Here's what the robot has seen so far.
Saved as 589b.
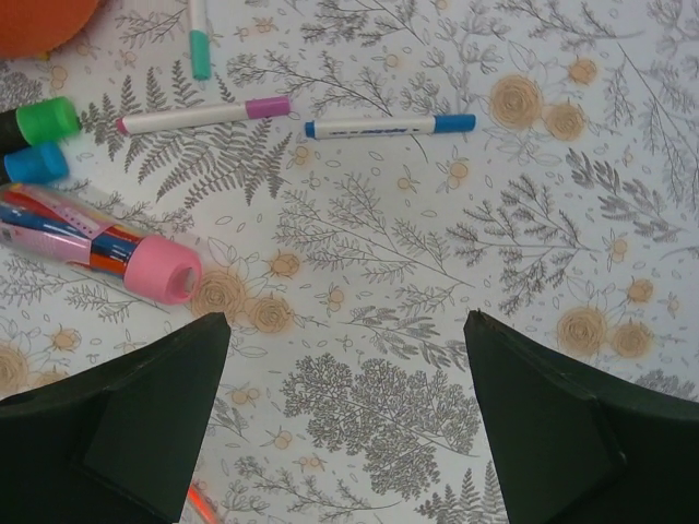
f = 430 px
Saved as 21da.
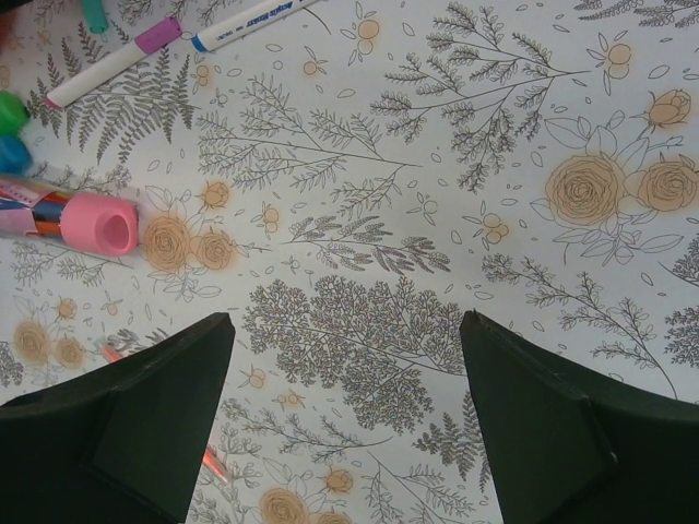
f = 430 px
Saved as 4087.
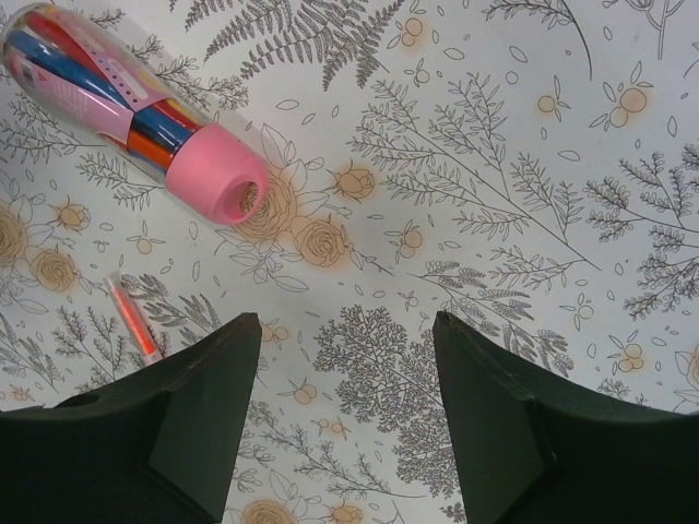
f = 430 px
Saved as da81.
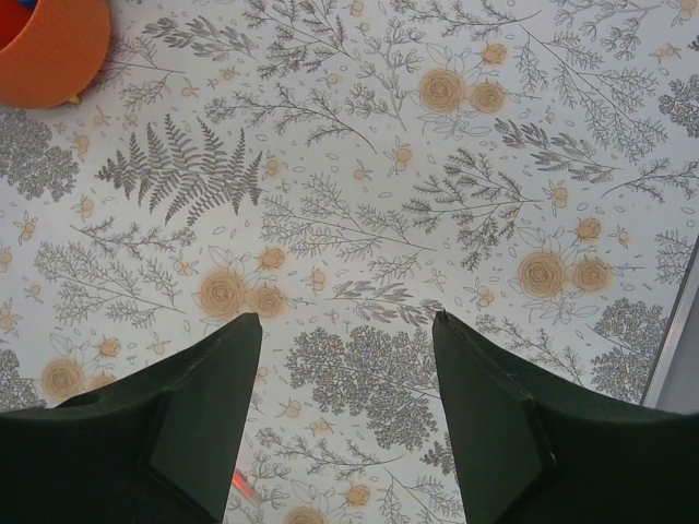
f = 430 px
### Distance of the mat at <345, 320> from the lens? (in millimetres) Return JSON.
{"answer_mm": 378}

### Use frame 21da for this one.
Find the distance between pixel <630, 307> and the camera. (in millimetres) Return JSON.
{"answer_mm": 239}

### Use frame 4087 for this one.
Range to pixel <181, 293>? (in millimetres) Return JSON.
{"answer_mm": 263}

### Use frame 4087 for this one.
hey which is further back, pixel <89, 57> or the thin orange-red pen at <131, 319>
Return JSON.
{"answer": "thin orange-red pen at <131, 319>"}

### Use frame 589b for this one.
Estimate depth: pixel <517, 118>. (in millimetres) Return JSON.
{"answer_mm": 318}

